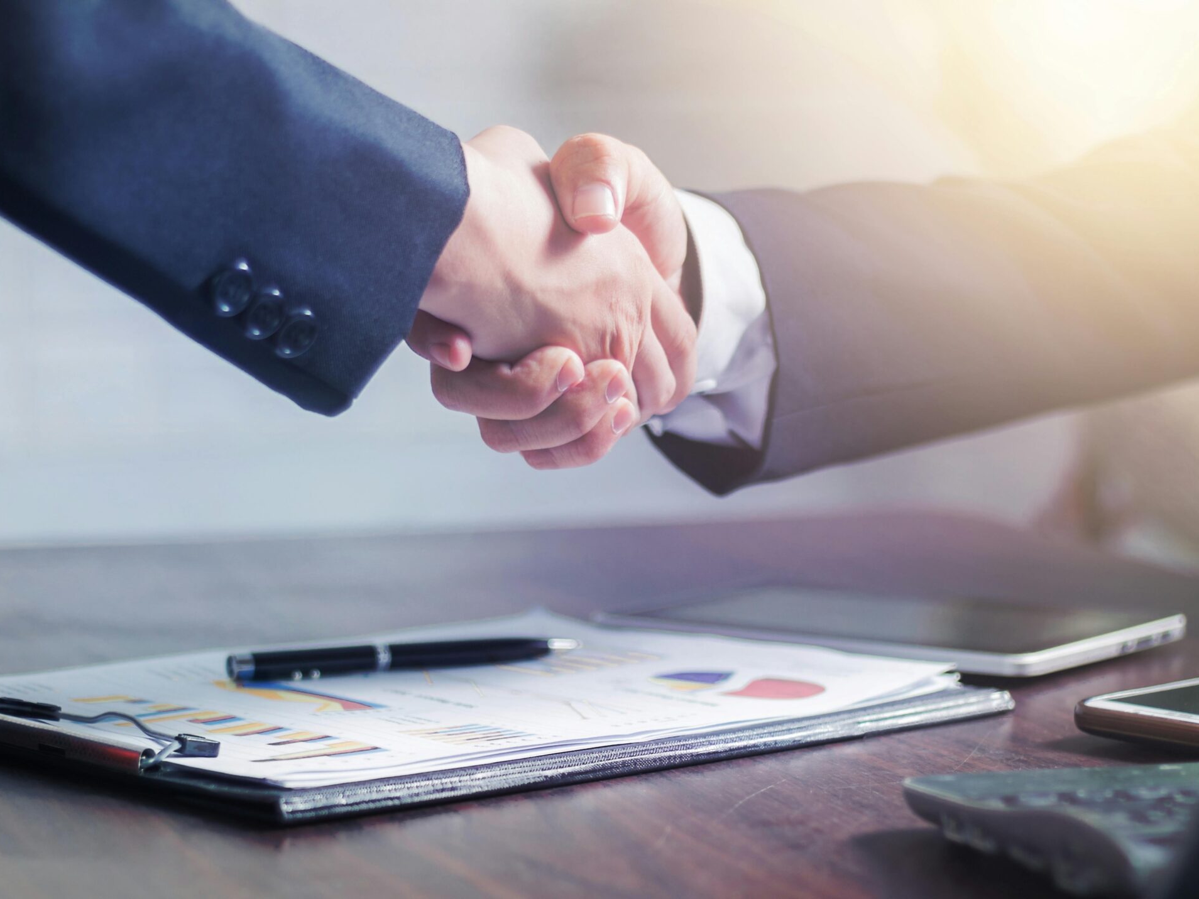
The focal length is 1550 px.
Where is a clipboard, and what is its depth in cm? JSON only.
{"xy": [410, 788], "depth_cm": 45.6}
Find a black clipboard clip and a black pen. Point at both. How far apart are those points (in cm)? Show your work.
Black clipboard clip: pixel (80, 745), depth ≈ 48.2 cm
Black pen: pixel (387, 656), depth ≈ 61.4 cm
Offset in the image plane ≈ 7.6 cm
Depth offset = 61.4 − 48.2 = 13.2 cm
Distance = √(offset in the image plane² + depth offset²) = √(7.6² + 13.2²) = 15.2 cm
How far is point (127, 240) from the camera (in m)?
0.533
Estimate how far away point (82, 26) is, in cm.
51.2
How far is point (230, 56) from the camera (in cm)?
54.3
